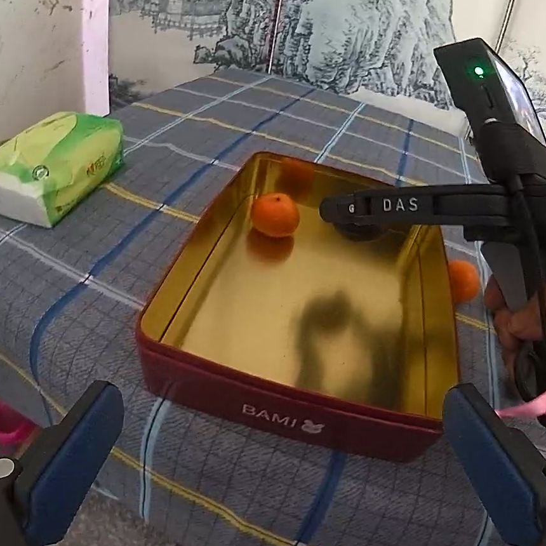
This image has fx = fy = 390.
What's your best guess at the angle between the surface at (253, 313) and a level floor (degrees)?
approx. 2°
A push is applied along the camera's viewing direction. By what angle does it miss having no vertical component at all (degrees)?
approx. 42°
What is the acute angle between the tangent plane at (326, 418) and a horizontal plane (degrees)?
approx. 89°
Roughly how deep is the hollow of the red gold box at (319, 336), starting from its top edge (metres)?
approx. 0.05 m
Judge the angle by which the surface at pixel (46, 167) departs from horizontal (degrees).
approx. 34°
